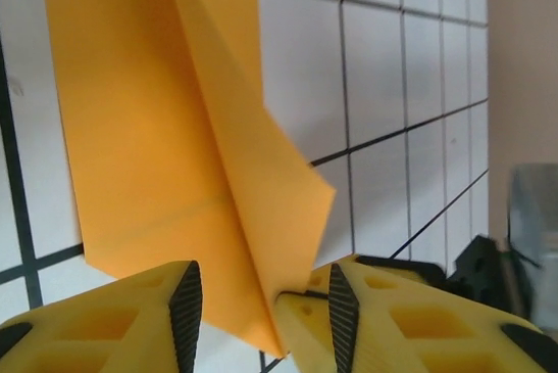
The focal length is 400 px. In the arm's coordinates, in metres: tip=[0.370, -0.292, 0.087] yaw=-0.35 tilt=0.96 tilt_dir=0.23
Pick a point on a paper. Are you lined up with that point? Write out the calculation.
Paper: at (187, 172)
Spot straight below the gripper: (101, 230)
Error right in the image ≈ 0.038 m
Error up in the image ≈ 0.019 m
Image right, in the arm's axes = (cos(yaw), sin(yaw)) = (cos(-0.35), sin(-0.35)) = (0.939, -0.343)
Image up, in the arm's axes = (-sin(yaw), cos(yaw)) = (0.343, 0.939)
Move = error right × image right + error up × image up = 0.038 × (0.939, -0.343) + 0.019 × (0.343, 0.939) = (0.042, 0.005) m
New position = tip + move = (0.370, -0.292) + (0.042, 0.005) = (0.412, -0.287) m
Distance to move = √(0.042² + 0.005²) = 0.042 m
Lined up (within 0.02 m)? 0.042 ≥ 0.02, so no
